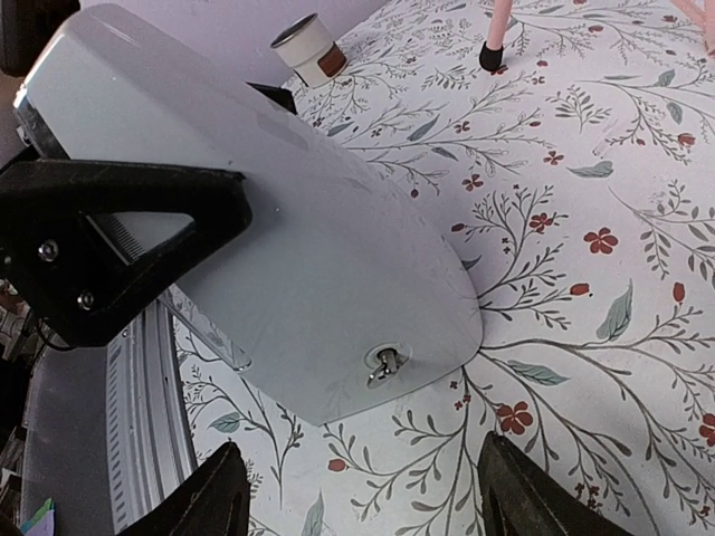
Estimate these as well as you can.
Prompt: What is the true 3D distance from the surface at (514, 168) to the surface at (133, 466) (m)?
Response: I get 0.379 m.

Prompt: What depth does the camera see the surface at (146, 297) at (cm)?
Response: Roughly 10.4 cm from the viewpoint.

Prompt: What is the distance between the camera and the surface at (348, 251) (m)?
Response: The camera is 0.121 m from the surface at (348, 251).

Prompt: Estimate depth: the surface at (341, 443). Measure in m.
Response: It's about 0.182 m away.

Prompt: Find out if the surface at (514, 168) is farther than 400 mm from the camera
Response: no

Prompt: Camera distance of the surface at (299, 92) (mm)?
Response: Roughly 503 mm.

